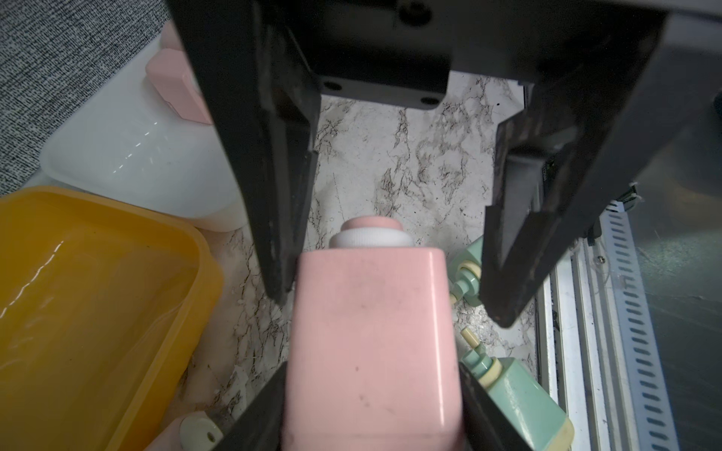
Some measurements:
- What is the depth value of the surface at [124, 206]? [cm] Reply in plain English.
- The range from the camera to the surface at [124, 206] is 24.9 cm.
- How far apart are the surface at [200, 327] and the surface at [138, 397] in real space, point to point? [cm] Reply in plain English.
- The surface at [138, 397] lies at a distance from the surface at [200, 327] of about 6.9 cm.
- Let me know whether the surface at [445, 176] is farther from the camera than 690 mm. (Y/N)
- N
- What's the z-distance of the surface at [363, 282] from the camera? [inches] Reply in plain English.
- In camera coordinates, the surface at [363, 282] has a depth of 3.1 in.
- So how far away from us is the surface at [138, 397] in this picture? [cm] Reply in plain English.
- In camera coordinates, the surface at [138, 397] has a depth of 19.2 cm.
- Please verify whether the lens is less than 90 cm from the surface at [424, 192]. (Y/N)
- Y
